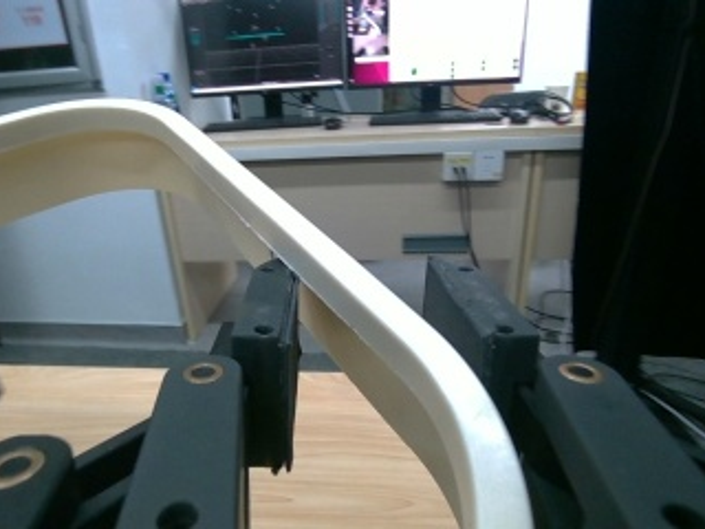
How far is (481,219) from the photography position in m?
1.49

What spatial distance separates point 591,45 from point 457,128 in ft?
1.52

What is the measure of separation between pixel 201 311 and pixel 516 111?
4.354 ft

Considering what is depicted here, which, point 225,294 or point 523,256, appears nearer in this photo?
point 523,256

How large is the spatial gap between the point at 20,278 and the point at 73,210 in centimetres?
39.0

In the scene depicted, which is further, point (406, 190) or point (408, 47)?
point (408, 47)

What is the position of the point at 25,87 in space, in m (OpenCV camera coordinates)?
(-1.012, -0.550, 1.403)

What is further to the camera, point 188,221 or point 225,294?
point 225,294

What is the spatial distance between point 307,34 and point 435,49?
1.478 ft

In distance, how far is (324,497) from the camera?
0.39 metres

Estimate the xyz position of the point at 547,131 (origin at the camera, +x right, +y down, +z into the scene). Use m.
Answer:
(0.546, -0.376, 1.382)

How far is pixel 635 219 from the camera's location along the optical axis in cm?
112.9

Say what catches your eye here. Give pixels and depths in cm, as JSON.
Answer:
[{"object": "desk", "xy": [406, 133], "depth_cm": 147.3}]

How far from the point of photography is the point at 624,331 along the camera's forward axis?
4.058 ft

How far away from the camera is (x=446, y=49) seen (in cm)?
163.3

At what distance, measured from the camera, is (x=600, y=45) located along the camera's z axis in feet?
3.46

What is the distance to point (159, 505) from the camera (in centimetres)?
4.4

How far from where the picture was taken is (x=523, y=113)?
5.036ft
